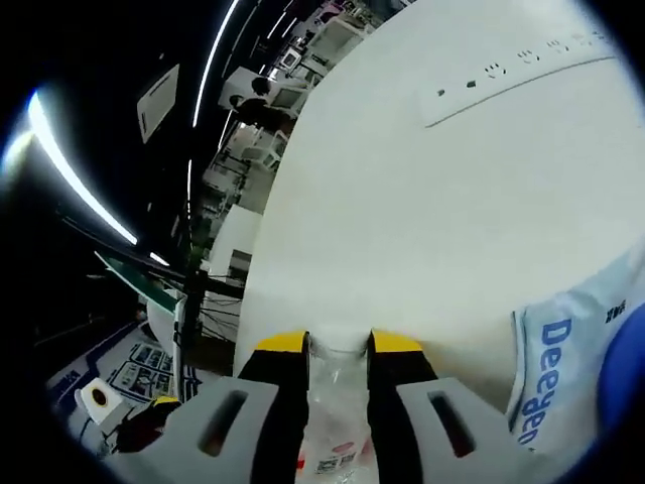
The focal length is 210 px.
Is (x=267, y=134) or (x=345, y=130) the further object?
(x=267, y=134)

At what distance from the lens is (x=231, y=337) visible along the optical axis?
1.423 metres

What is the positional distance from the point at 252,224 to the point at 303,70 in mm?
2623

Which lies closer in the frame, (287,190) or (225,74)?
(287,190)

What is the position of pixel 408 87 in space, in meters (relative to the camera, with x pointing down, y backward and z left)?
(-0.176, -0.200, -0.089)

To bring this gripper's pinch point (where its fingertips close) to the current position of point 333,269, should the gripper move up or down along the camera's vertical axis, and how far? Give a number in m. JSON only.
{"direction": "up", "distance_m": 0.021}

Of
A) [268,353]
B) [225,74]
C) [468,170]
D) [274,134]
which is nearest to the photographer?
[268,353]

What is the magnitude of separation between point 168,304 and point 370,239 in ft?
1.490

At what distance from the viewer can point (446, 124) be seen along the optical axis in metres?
0.141

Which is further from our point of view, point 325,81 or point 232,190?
point 232,190

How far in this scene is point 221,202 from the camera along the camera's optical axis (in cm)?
491.1

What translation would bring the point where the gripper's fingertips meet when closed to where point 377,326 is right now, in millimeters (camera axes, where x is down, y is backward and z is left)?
(10, -13, -20)

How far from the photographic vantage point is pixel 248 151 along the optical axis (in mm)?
2694

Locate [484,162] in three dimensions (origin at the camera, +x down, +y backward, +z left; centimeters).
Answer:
(-4.6, -10.8, -9.7)

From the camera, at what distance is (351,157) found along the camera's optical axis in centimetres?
25.4

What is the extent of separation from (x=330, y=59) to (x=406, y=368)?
4821 millimetres

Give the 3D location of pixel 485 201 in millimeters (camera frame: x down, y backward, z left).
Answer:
(-20, -103, -90)

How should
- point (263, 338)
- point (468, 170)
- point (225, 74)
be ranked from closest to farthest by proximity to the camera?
1. point (468, 170)
2. point (263, 338)
3. point (225, 74)

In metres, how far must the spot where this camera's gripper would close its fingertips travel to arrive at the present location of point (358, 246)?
0.076

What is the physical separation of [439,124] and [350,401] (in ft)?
0.770

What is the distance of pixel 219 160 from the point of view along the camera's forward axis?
14.871ft

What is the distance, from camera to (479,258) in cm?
9.7

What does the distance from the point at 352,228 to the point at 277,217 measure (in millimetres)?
256

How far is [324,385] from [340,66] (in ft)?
2.554

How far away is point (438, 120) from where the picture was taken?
0.489 ft

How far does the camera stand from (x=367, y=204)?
0.197m

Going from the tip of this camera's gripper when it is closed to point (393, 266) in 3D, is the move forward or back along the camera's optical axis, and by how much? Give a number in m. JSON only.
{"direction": "forward", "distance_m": 0.021}
